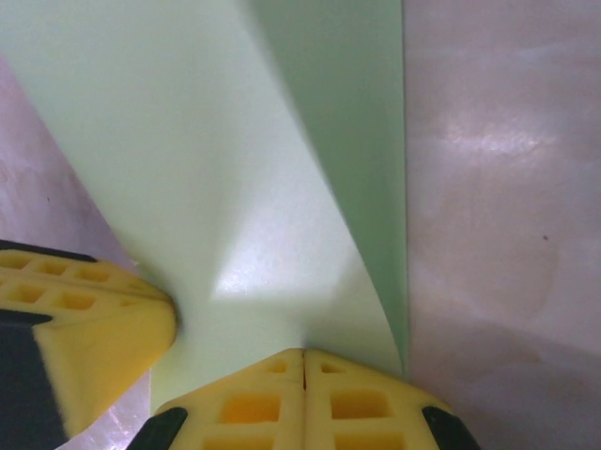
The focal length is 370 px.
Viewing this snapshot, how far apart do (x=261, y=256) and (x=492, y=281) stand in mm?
51

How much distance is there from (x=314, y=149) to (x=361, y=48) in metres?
0.02

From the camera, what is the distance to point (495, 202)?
0.06 m

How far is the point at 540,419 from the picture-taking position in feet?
0.20

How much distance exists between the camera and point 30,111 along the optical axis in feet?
0.54

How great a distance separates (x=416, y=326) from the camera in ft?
0.24

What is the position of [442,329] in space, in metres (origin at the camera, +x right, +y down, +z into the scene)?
(0.027, 0.019, 0.069)

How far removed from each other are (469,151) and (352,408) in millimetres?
52

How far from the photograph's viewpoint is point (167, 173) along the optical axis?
107 millimetres

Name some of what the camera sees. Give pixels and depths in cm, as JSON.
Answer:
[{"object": "paper", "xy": [216, 169], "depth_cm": 9.2}]

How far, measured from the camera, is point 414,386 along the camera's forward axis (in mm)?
76

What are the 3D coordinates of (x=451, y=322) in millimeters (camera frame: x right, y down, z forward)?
(28, 17, 68)

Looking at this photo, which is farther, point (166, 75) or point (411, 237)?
point (166, 75)

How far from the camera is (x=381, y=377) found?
2.93 inches

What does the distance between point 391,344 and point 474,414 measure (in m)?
0.02

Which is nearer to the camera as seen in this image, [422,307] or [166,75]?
[422,307]

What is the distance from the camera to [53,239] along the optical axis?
18.8 centimetres

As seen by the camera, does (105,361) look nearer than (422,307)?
No
